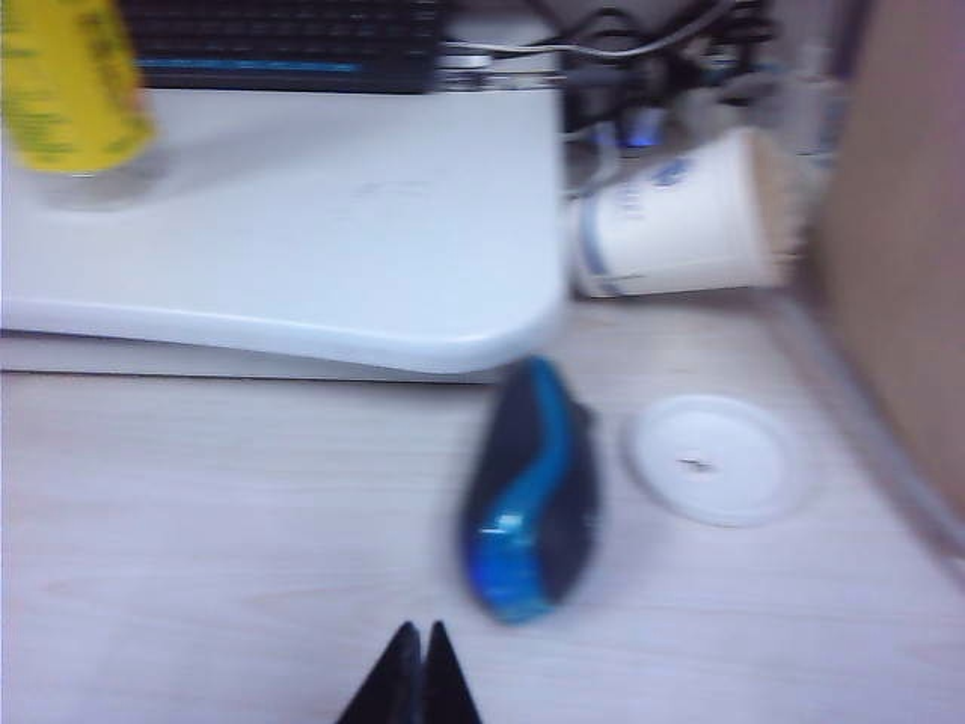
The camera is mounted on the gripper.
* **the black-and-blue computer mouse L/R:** right
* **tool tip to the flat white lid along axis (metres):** 0.16
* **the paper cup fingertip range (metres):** 0.25
